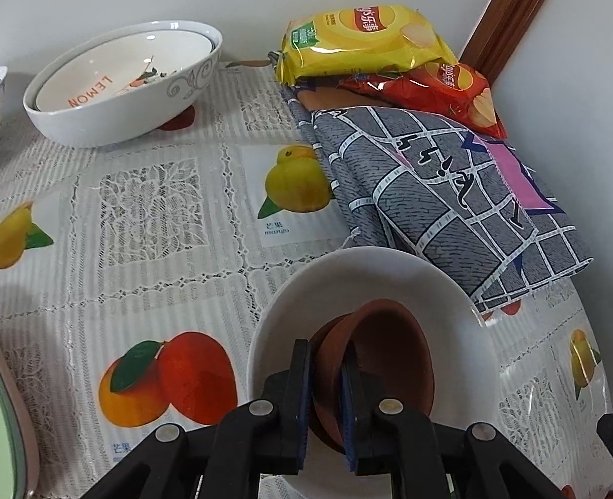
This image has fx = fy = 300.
The camera sees the tablecloth at pixel [276, 230] at a depth of 20.6cm.
The camera sees the inner bowl at pixel [131, 78] at a depth of 25.6cm.
The camera sees pixel [491, 498] at a depth of 3.6cm.
